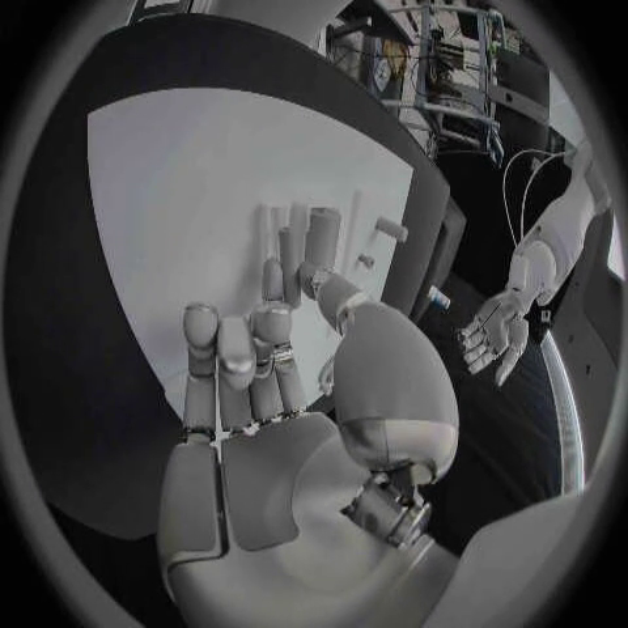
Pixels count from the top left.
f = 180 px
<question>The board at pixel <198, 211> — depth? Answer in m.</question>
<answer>I'd estimate 0.094 metres.</answer>
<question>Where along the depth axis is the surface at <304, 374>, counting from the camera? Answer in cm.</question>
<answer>Maybe 27.6 centimetres.</answer>
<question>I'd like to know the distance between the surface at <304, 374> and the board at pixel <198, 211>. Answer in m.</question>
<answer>I'd say 0.235 metres.</answer>
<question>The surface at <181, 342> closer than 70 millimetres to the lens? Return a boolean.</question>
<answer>false</answer>
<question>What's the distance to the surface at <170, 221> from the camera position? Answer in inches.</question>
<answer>The depth is 3.3 inches.</answer>
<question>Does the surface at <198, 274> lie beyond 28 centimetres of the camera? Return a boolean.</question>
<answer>false</answer>
